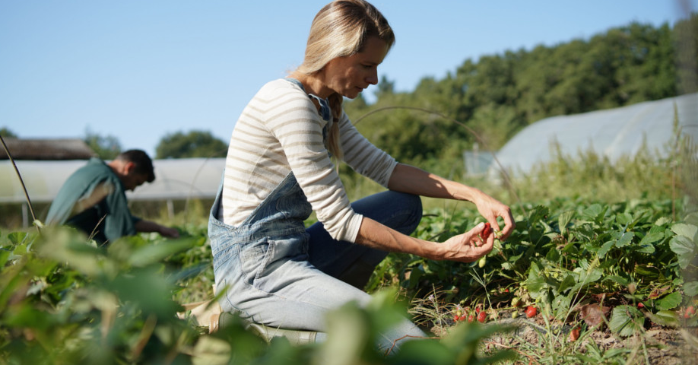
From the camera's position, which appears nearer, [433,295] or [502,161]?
[433,295]

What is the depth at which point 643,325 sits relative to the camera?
54.3 inches

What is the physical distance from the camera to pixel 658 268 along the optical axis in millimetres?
1550

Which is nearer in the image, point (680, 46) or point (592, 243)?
point (680, 46)

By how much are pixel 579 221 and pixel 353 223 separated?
2.97 ft

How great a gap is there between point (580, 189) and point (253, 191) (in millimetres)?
5250

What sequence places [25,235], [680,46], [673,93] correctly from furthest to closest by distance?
[673,93]
[25,235]
[680,46]

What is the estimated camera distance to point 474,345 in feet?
1.49

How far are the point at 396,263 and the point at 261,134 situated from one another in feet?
2.95

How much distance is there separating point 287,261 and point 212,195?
1175 cm

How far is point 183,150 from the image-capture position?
162 feet

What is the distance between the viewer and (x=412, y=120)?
61.0 ft

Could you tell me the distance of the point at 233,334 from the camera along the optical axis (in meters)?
0.47

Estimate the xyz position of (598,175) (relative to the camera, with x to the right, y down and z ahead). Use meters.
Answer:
(3.07, -0.09, 6.21)

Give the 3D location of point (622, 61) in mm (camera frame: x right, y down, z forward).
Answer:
(16636, -7387, 30586)

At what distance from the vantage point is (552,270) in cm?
161

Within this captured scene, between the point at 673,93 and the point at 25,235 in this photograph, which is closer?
the point at 25,235

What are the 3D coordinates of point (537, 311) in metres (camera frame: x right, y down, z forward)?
(0.61, 0.41, 1.62)

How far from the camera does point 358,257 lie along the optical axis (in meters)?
1.77

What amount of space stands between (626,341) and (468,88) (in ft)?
124

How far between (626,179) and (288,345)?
590cm

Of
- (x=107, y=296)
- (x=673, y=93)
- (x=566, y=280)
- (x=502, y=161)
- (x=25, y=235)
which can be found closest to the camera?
(x=107, y=296)

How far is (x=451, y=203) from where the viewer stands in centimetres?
564
